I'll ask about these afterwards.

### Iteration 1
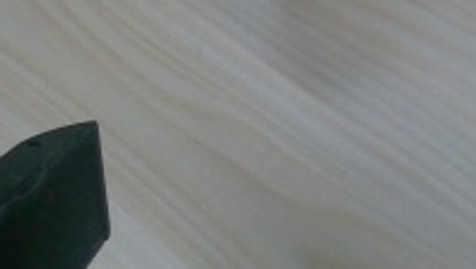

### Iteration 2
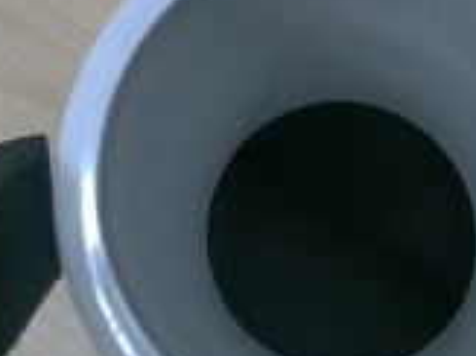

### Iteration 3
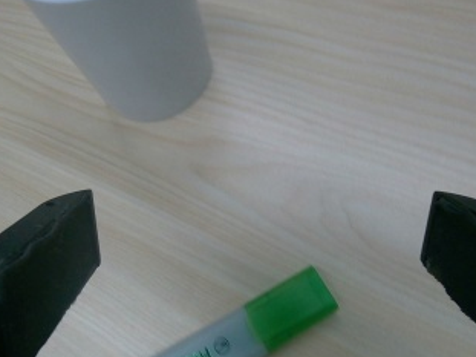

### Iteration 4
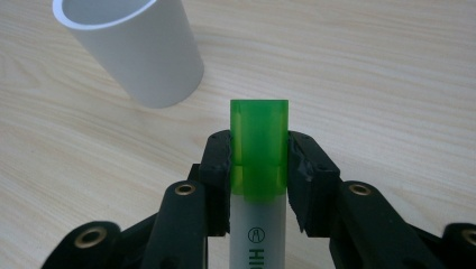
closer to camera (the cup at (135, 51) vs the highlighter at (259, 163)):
The highlighter.
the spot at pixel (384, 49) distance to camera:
0.234 m.
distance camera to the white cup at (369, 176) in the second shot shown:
0.159 m.
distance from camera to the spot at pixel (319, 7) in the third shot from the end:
0.104 m.
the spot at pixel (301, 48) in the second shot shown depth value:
0.122 m.
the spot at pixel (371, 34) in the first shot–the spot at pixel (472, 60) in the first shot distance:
0.047 m.
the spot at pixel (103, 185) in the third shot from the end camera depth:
0.087 m.
